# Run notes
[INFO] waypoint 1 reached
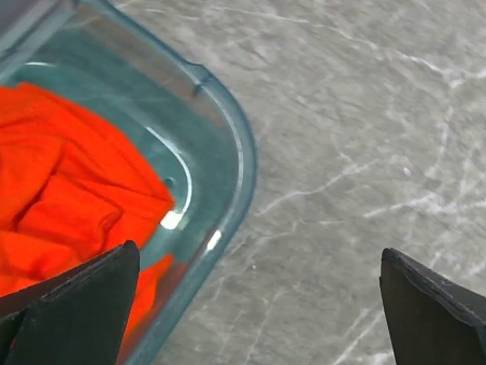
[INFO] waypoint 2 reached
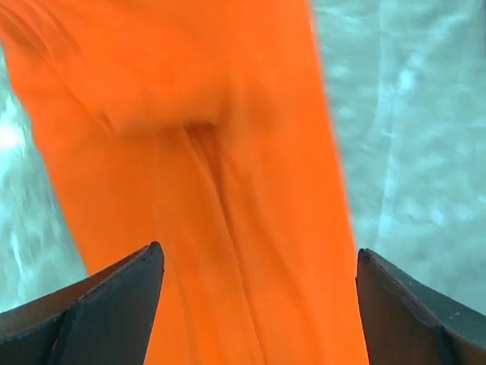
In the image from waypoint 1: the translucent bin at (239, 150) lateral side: Left
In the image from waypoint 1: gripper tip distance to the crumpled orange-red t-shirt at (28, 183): 22.6 cm
